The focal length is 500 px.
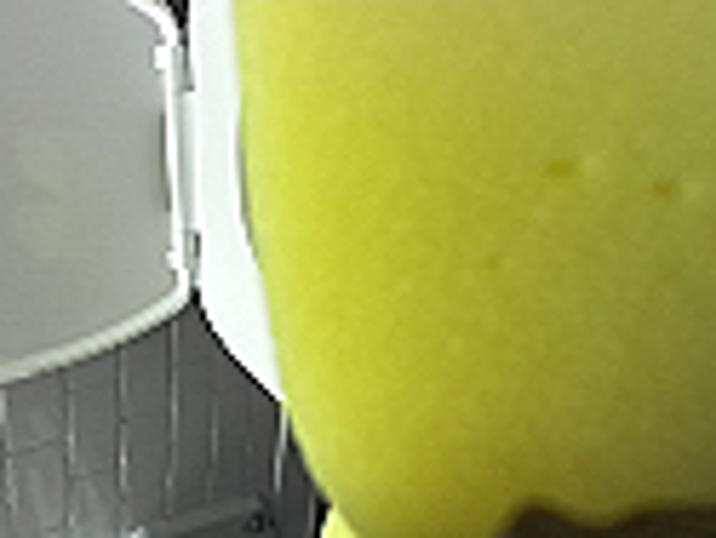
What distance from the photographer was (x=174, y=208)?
0.48 m

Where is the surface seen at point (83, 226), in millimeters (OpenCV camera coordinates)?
(-252, -39, 468)

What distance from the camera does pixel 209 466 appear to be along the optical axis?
982mm

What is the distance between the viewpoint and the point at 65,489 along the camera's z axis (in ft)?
2.62

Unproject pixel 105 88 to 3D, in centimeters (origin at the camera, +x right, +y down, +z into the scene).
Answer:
(-22.7, -16.3, 46.0)

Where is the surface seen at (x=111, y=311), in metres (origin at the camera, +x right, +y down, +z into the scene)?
(-0.230, 0.040, 0.474)

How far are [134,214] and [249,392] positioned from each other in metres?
0.60

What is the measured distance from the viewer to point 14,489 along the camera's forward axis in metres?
0.75

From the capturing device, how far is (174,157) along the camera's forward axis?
0.47 m

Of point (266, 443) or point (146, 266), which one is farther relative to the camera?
point (266, 443)

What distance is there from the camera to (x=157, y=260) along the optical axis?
0.49 metres

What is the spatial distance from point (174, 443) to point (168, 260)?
55.2cm

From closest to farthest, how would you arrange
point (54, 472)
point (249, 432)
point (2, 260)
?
1. point (2, 260)
2. point (54, 472)
3. point (249, 432)

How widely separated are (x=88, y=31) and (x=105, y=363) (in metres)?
0.52

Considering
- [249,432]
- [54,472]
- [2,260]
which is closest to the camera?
[2,260]

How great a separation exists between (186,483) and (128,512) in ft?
0.34

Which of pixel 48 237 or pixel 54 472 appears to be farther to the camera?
pixel 54 472

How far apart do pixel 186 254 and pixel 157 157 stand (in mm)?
97

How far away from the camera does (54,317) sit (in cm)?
45.5

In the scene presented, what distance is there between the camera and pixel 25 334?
1.455 ft

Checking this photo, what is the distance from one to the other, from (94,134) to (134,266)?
4.90 inches

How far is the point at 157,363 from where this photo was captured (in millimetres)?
849

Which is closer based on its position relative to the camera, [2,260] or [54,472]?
[2,260]
